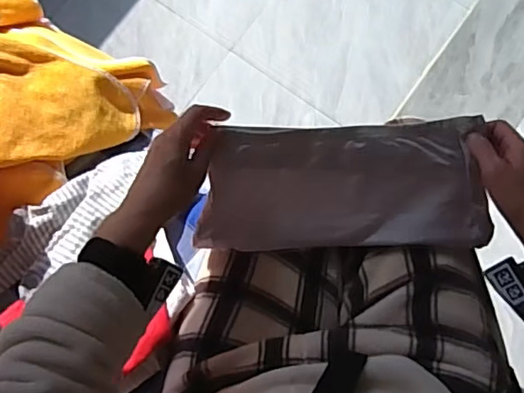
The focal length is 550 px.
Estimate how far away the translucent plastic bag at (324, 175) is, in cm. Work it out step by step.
Endpoints: (197, 224), (491, 220)
Physical size ≈ 32.2 cm
Apparent size = √((491 - 197)² + (224 - 220)²) = 294 px
Depth = focal length × physical size / apparent size = 550 × 32.2 / 294 = 60.2 cm
